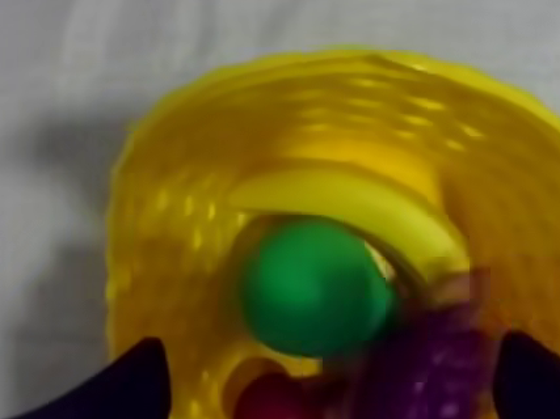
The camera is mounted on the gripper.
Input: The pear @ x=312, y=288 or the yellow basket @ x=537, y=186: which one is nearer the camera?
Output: the yellow basket
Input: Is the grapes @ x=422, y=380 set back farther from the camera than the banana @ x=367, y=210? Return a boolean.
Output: false
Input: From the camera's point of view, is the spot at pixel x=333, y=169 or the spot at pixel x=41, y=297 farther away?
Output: the spot at pixel x=41, y=297
